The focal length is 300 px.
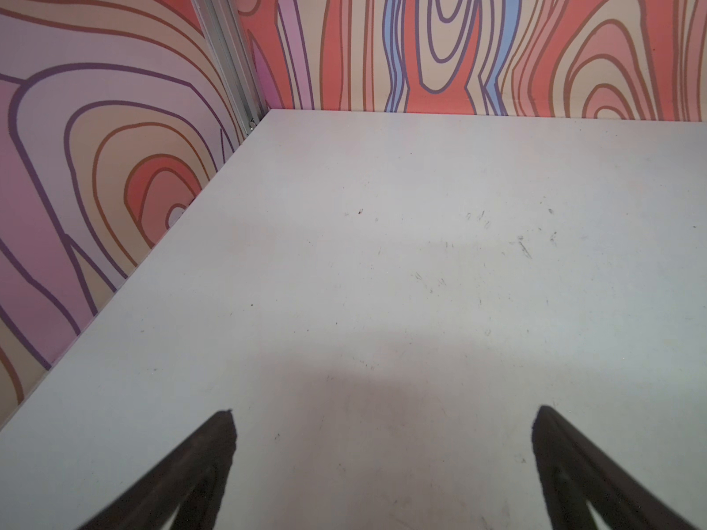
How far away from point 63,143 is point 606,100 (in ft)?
1.834

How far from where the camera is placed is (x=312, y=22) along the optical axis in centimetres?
36.9

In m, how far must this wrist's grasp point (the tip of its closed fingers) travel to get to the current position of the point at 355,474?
0.074

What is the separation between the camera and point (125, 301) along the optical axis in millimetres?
240

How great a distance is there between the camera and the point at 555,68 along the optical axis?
1.089 ft

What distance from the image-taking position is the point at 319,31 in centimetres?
37.3

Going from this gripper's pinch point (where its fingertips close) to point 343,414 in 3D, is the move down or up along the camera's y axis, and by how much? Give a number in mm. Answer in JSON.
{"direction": "down", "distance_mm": 29}

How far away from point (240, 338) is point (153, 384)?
5.5cm

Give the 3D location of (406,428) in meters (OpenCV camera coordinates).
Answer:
(0.029, 0.083, 0.159)

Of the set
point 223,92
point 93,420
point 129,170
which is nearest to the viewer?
point 93,420

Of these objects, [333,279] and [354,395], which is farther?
[333,279]

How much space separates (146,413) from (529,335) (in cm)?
23.5

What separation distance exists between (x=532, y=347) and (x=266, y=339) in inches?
6.69

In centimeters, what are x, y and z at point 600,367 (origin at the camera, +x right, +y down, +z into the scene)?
(14.4, 5.6, 16.2)

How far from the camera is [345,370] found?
18.3 centimetres

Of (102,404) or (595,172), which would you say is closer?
(102,404)

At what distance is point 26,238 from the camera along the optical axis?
0.242m

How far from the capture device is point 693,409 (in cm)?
14.3

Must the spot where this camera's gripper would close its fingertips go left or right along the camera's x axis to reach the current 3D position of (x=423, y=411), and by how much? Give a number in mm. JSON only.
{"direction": "right", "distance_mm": 33}

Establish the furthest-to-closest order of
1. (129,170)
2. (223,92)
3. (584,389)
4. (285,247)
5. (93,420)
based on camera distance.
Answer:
(223,92)
(129,170)
(285,247)
(93,420)
(584,389)

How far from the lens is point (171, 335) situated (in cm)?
21.6

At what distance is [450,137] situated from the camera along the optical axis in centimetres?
33.1

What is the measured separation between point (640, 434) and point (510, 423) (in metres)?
0.064

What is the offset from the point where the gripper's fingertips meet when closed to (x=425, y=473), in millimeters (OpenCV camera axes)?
(29, 47, 51)

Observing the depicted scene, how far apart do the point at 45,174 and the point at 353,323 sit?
26.3cm

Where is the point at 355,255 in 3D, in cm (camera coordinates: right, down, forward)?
(0.2, -0.8, 24.0)

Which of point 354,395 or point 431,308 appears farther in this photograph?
point 431,308
